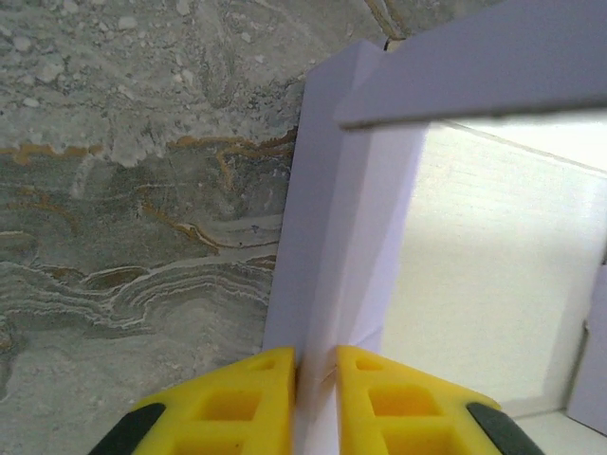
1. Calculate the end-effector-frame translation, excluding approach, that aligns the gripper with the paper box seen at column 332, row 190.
That's 0.2 in right and 1.6 in up.
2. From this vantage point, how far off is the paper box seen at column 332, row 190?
3.6 in or so.
